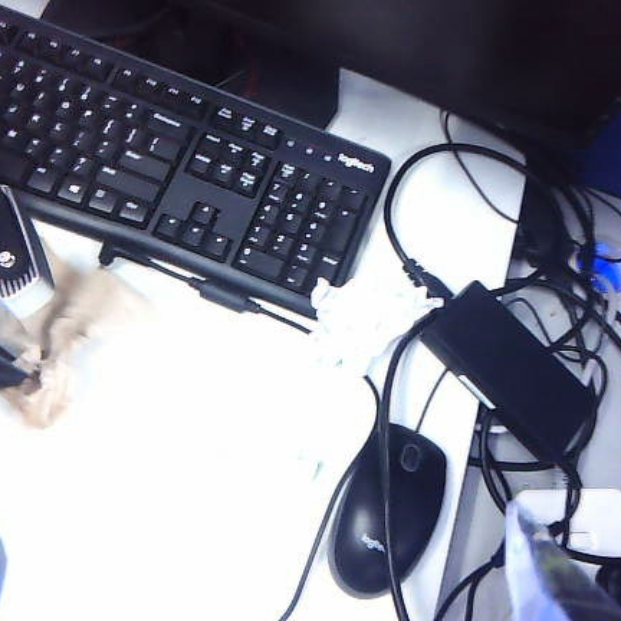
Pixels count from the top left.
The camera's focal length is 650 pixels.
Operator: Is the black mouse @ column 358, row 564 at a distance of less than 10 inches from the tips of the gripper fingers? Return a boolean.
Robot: false
